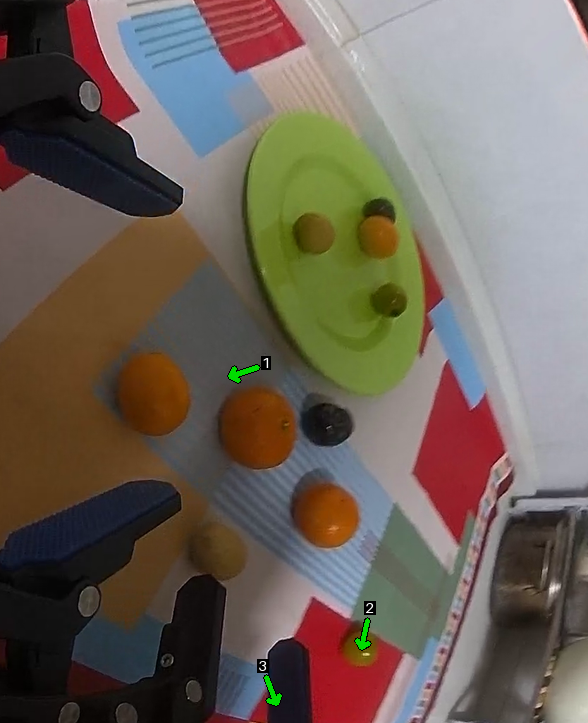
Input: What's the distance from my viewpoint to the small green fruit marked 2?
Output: 26.7 cm
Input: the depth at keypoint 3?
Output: 13.8 cm
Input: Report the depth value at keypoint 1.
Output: 23.3 cm
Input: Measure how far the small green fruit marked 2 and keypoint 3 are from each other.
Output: 15.8 cm
